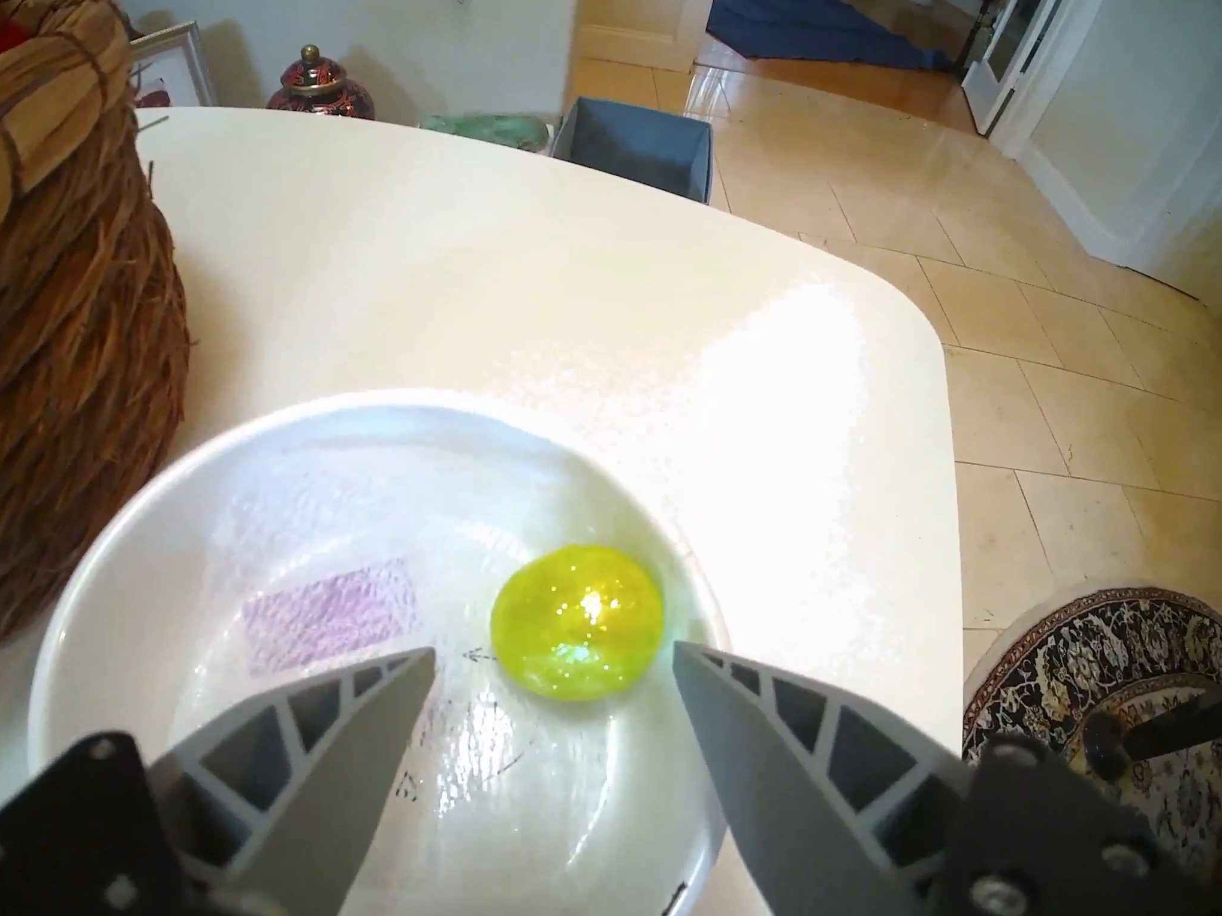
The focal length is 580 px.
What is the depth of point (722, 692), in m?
0.096
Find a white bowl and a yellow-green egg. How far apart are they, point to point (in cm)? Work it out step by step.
White bowl: pixel (549, 835), depth ≈ 12.9 cm
Yellow-green egg: pixel (576, 625), depth ≈ 12.1 cm
Difference across the image ≈ 5.1 cm
Depth difference = 12.9 - 12.1 = 0.8 cm
Straight-line distance = √(difference across the image² + depth difference²) = √(5.1² + 0.8²) = 5.2 cm
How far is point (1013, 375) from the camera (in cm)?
144.8
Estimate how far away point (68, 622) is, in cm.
10.5
